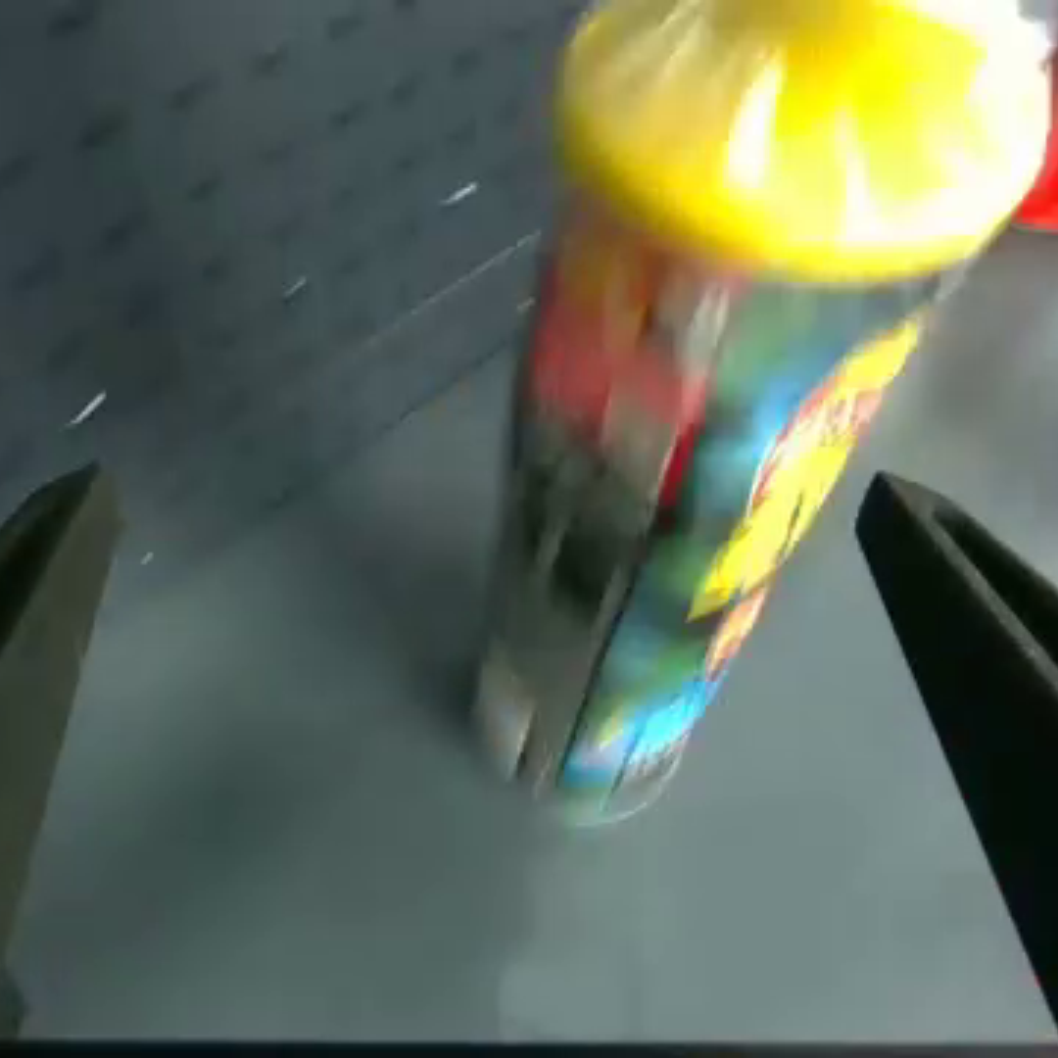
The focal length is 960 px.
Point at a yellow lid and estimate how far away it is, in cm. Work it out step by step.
Pixel: (797, 130)
Edge pixels: (562, 141), (1041, 141)
Span in the image = 1041 - 562 = 479 px
Physical span: about 6.5 cm
Depth = focal length * physical span / span in the image = 960 * 6.5 / 479 = 13.0 cm
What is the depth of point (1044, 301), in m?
0.43
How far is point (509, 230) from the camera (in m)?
0.36
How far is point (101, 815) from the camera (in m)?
0.28
